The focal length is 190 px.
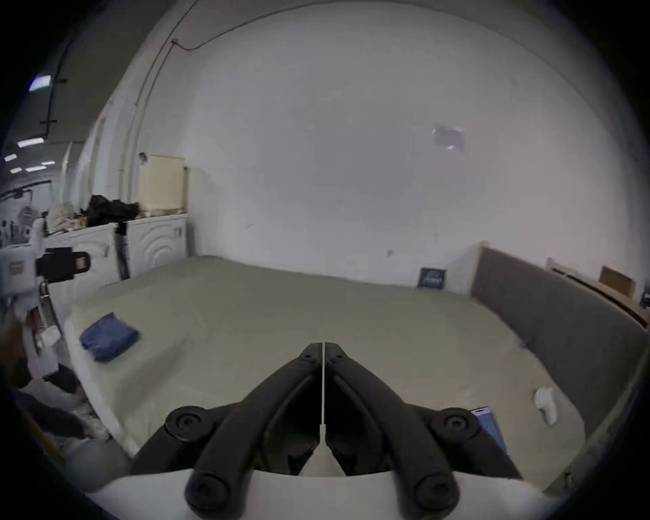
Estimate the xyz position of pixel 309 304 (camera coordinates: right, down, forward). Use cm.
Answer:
(-6.6, 18.9, 81.3)

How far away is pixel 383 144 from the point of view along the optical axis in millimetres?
1000

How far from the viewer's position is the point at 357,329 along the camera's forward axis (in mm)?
644

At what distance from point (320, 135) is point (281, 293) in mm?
985

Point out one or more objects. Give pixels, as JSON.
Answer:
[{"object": "short-sleeved shirt", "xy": [109, 337]}]

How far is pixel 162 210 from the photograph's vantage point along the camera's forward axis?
3.770 feet

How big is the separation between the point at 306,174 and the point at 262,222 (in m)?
0.448

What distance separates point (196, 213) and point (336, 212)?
4.039 feet

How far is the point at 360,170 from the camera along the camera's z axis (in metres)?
1.070

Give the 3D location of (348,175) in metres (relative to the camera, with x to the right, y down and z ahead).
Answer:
(0.144, -0.518, 1.092)

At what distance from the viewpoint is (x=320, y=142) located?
107.8 cm

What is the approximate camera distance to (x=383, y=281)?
46.70 inches

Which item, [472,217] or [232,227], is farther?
[232,227]

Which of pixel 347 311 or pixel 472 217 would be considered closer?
pixel 347 311

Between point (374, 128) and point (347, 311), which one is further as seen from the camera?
point (374, 128)

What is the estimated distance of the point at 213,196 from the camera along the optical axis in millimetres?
1336

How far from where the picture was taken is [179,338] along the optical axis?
453mm

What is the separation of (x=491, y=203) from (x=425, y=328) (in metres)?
0.979
